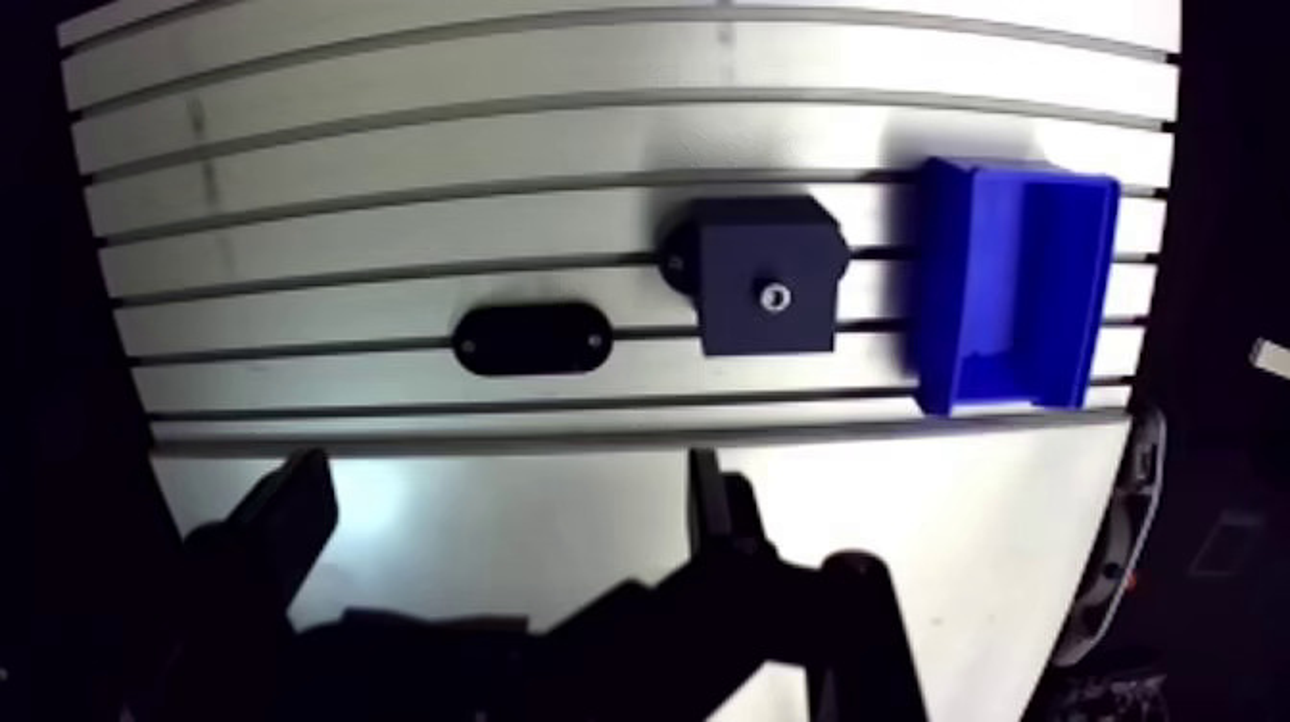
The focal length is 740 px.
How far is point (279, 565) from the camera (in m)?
0.138
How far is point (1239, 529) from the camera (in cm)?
180.3
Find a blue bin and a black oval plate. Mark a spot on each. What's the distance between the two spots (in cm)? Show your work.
Blue bin: at (1014, 219), depth ≈ 43.5 cm
Black oval plate: at (544, 338), depth ≈ 45.9 cm
Gap across the image ≈ 31.9 cm
Depth gap = 45.9 - 43.5 = 2.4 cm
Total distance = √(gap across the image² + depth gap²) = √(31.9² + 2.4²) = 32.0 cm
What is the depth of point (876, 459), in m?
0.504
